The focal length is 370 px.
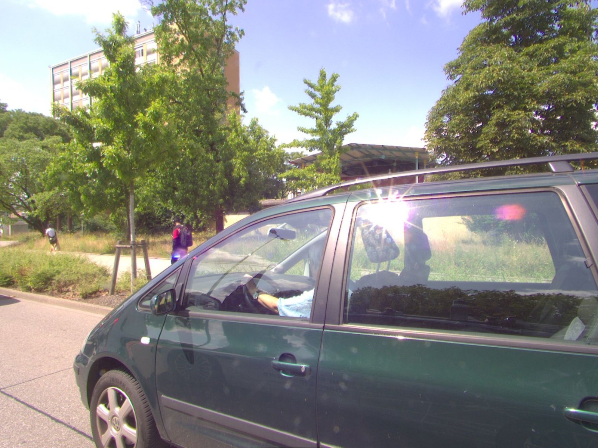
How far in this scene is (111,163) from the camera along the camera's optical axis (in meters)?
7.02

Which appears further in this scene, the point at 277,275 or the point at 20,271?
the point at 20,271

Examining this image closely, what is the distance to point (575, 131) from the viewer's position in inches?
501

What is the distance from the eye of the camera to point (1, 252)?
10485mm

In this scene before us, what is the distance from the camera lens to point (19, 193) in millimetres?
31985

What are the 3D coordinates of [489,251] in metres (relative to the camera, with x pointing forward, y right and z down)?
(1.38, 0.71, 0.10)

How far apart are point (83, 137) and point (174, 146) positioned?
1.81 meters

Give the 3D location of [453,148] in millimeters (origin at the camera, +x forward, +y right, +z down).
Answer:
(14047, 5831, -2731)

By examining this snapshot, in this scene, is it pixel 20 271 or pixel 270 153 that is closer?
pixel 20 271

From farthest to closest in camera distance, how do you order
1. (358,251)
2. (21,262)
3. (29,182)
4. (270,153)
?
(29,182)
(270,153)
(21,262)
(358,251)

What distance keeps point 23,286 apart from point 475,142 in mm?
14764

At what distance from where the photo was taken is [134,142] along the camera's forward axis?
27.2ft

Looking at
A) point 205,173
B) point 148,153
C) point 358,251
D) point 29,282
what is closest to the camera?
point 358,251

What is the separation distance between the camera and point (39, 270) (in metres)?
8.96

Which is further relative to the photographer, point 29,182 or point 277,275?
point 29,182

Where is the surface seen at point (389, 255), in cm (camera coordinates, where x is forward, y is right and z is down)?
(160, 39, 13)

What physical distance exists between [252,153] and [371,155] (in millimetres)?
33641

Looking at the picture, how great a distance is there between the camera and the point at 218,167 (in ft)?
63.4

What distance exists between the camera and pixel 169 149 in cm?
828

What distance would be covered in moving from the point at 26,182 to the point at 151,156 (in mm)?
28206

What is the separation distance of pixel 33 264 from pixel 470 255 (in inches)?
436

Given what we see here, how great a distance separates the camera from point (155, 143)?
745 cm

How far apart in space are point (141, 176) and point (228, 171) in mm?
12919
